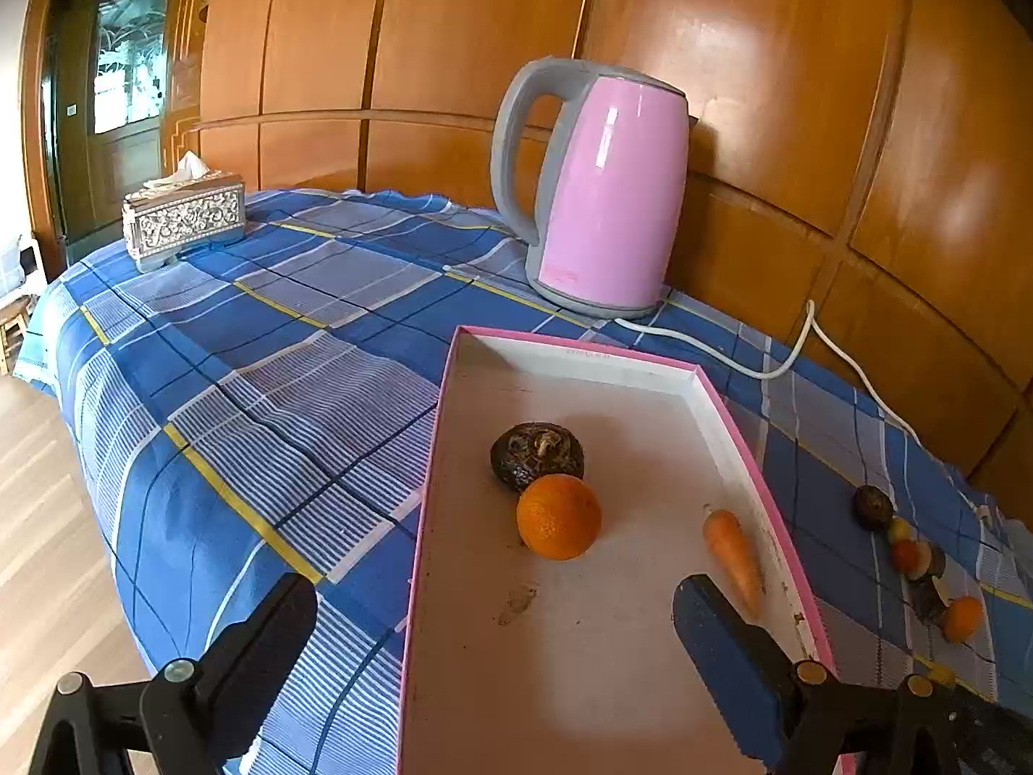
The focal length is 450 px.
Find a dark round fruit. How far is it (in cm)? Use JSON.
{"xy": [535, 450], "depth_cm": 22.1}
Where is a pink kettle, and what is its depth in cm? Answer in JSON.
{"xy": [599, 234], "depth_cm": 35.4}
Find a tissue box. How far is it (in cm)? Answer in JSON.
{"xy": [165, 218], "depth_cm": 38.1}
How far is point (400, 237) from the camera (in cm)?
51.1
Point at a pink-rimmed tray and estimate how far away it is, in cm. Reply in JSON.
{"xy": [563, 734], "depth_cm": 14.3}
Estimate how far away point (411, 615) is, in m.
0.146
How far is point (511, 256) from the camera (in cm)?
48.8
